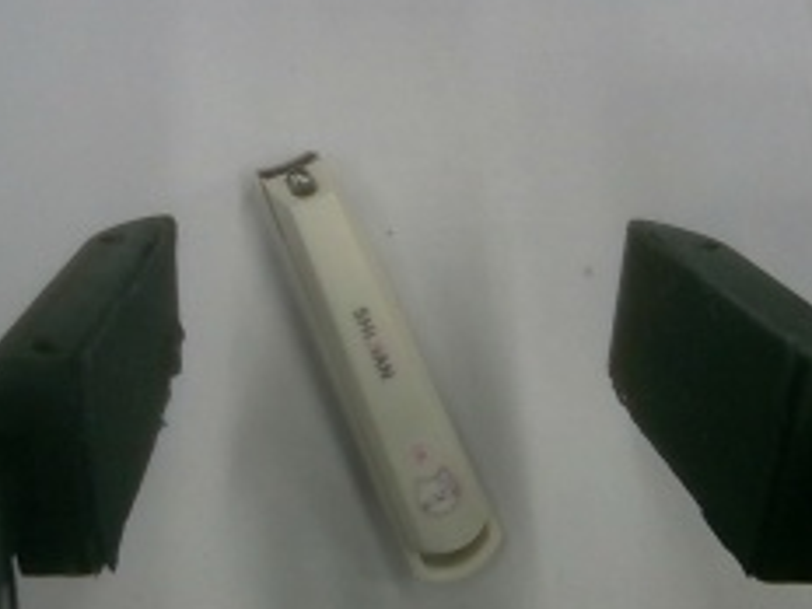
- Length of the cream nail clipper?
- 7.1 centimetres
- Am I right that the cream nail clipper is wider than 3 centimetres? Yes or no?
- No
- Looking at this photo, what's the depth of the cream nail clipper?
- 11.8 centimetres
